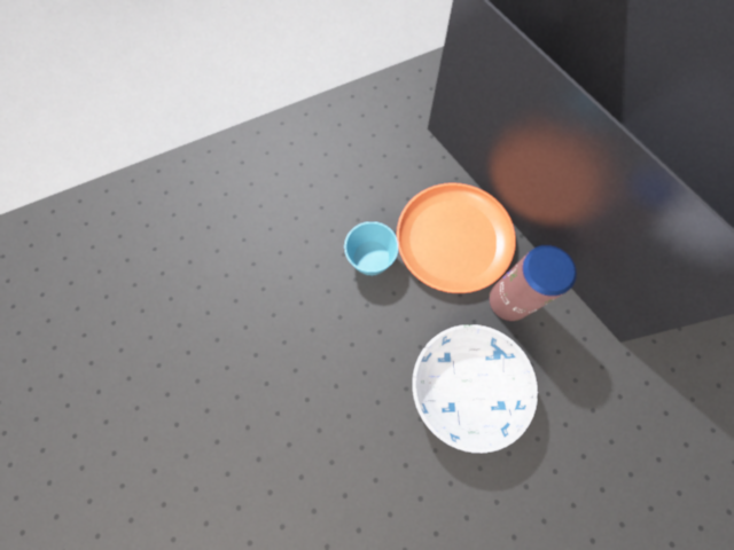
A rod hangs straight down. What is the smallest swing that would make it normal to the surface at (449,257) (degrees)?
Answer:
0 deg
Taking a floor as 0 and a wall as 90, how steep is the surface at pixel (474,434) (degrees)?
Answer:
44 deg
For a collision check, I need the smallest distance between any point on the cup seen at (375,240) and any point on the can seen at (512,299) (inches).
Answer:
5 inches
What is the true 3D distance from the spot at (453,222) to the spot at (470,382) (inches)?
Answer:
8 inches
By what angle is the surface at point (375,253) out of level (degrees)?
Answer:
0 deg
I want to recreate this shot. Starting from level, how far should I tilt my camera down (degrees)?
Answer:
73 deg
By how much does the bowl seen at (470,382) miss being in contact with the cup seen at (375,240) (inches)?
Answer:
4 inches
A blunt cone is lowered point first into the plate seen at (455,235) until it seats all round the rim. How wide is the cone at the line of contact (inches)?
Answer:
6 inches
